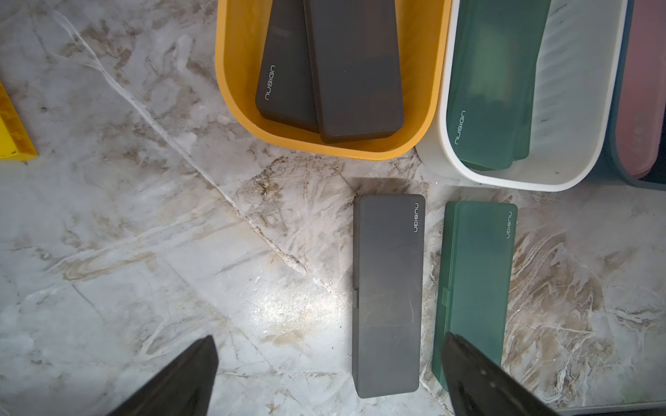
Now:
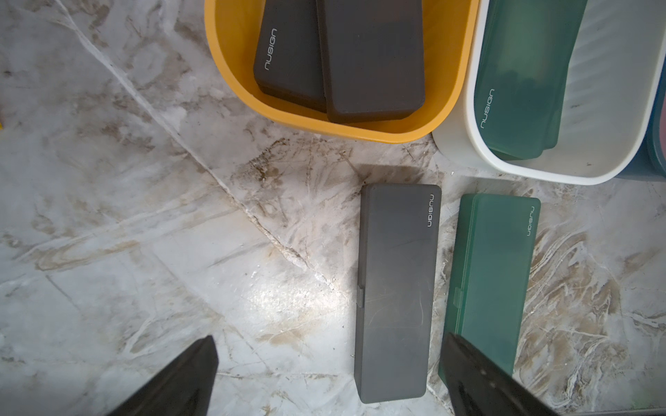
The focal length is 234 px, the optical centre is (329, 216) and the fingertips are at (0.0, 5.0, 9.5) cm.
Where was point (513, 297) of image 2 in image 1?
[497, 295]
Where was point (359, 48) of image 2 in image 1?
[346, 80]
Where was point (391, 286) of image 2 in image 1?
[382, 287]
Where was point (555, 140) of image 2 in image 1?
[527, 151]
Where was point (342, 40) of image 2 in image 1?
[330, 75]
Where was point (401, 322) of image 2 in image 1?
[393, 320]
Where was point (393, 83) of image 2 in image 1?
[376, 108]
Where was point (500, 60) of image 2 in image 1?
[469, 86]
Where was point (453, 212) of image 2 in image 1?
[439, 218]
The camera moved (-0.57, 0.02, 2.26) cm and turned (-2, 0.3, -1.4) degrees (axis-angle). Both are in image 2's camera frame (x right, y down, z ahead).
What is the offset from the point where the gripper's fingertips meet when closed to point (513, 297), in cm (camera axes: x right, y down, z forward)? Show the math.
In image 1: (497, 295)
Lens distortion: small
Corrected for the turn = (497, 295) rotated by (2, -0.3, 1.4) degrees = (491, 290)
Shift in x = 491 − 513 = -22 px
Pixels from centre = 491 − 329 = 162 px
Depth = (focal length × move right − pixels from centre × move ahead) ÷ shift = (234 × (-0.57) − 162 × 2.26) ÷ (-22) = (-133.38 − 366.12) ÷ (-22) = -499.5 ÷ (-22) = 22.7 cm
Right of the camera ≈ 17.9 cm
Down from the camera ≈ 7.3 cm
Offset = (right, down, depth) − fingertips = (17.9, 7.3, 22.7) − (0.0, 5.0, 9.5) = (17.9, 2.3, 13.2) cm
If I closed now, would that point be between the fingertips? no
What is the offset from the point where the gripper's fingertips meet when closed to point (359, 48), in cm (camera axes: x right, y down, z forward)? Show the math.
In image 1: (346, 80)
Lens distortion: small
Corrected for the turn = (346, 80) rotated by (2, -0.3, 1.4) degrees = (349, 69)
Shift in y = 69 − 48 = 21 px
Pixels from centre = 69 − 216 = -147 px
Depth = (focal length × move down − pixels from centre × move ahead) ÷ shift = (234 × 0.02 − (-147) × 2.26) ÷ 21 = (4.68 − (-332.22)) ÷ 21 = 336.9 ÷ 21 = 16.0 cm
Right of the camera ≈ 2.1 cm
Down from the camera ≈ -10.8 cm
Offset = (right, down, depth) − fingertips = (2.1, -10.8, 16.0) − (0.0, 5.0, 9.5) = (2.1, -15.8, 6.5) cm
If I closed now, would that point be between the fingertips? no
